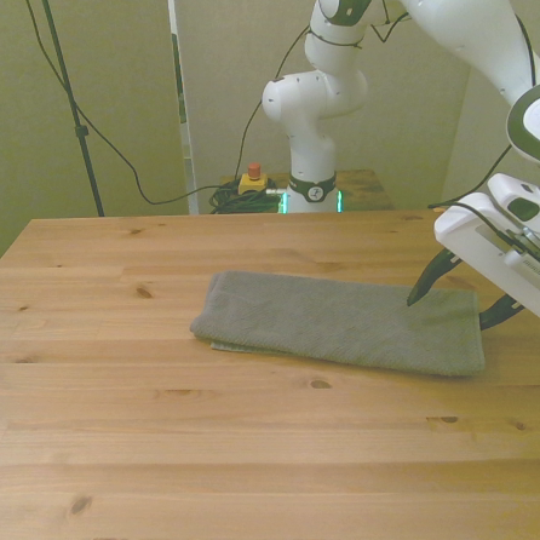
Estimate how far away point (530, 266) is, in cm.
58.5
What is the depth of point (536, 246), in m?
0.558
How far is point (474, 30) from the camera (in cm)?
63.9
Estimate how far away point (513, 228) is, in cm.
55.5
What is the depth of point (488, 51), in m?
0.664
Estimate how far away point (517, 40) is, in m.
0.652
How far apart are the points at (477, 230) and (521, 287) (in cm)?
10.0
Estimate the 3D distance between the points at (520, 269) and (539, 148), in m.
0.147
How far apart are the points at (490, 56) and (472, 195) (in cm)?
23.5
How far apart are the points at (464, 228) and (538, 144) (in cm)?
12.0
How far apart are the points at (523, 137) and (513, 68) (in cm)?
17.6
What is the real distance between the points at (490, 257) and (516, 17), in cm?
33.2
